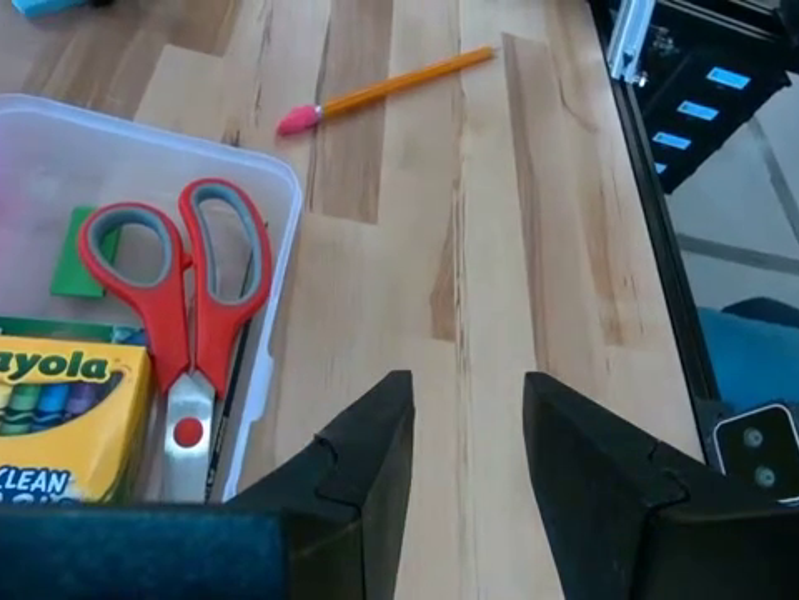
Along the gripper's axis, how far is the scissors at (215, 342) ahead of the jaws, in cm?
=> Approximately 9.4 centimeters.
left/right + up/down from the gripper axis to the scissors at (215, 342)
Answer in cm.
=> Left by 9.3 centimeters; down by 2.9 centimeters.
